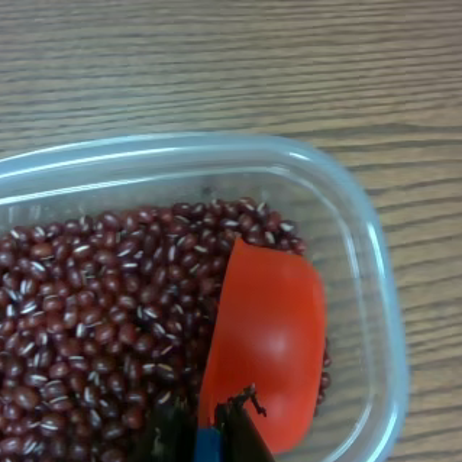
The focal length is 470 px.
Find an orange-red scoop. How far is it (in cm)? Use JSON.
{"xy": [270, 330], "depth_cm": 12.5}
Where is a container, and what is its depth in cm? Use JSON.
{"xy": [57, 183], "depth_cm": 13.5}
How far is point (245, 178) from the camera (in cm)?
15.5
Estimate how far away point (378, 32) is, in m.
0.23
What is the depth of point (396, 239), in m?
0.23
